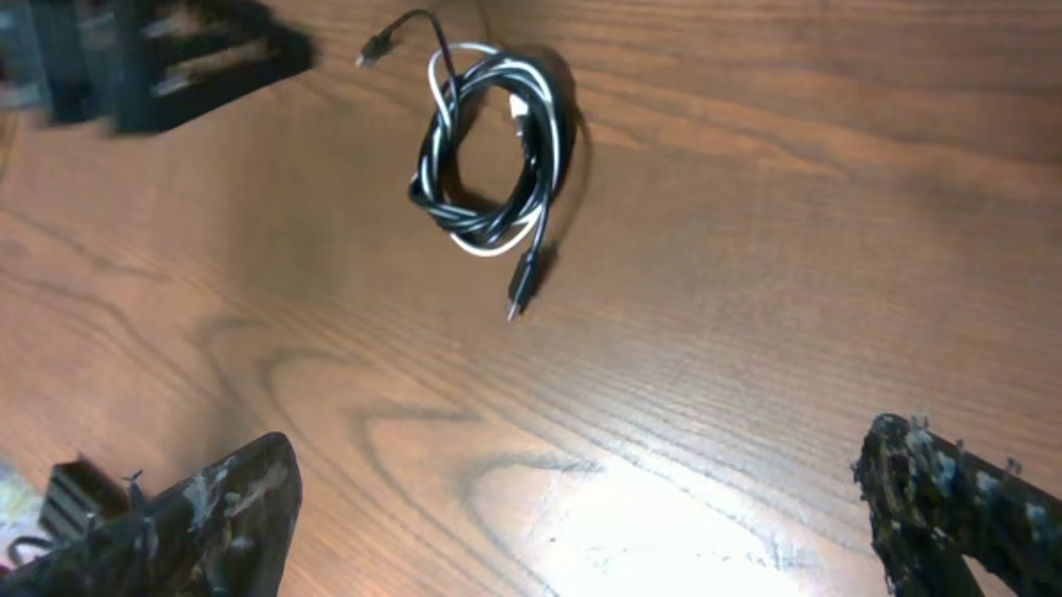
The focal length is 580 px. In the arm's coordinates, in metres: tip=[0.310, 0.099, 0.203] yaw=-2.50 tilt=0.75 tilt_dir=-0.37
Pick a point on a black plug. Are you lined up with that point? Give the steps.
Black plug: pixel (524, 282)
Going straight down, the gripper lands at: (760, 420)
Offset right in the picture ≈ -0.127 m
Offset up in the picture ≈ 0.075 m
Picture right, in the arm's axes = (cos(yaw), sin(yaw)) = (cos(-2.50), sin(-2.50)) = (-0.801, -0.598)
Picture up, in the arm's axes = (-sin(yaw), cos(yaw)) = (0.598, -0.801)
Move = offset right * picture right + offset up * picture up = -0.127 * (-0.801, -0.598) + 0.075 * (0.598, -0.801) = (0.147, 0.016) m
Target = tip + move = (0.310, 0.099) + (0.147, 0.016) = (0.457, 0.115) m
Distance to move = sqrt(0.147^2 + 0.016^2) = 0.148 m
Lined up (within 0.02 m)? 0.148 >= 0.02, so no
